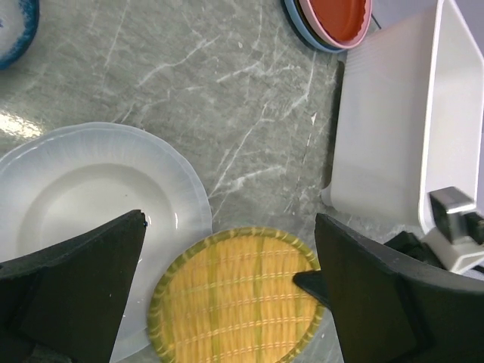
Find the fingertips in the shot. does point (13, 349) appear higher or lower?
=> Lower.
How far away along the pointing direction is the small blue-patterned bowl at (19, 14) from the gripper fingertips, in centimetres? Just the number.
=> 13.9
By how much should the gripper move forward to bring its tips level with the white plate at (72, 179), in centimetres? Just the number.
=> 7.3
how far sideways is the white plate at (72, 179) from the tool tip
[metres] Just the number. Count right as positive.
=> -0.133
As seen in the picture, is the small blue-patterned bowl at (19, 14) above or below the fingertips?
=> Above.
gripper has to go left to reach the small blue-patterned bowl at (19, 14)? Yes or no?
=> Yes.
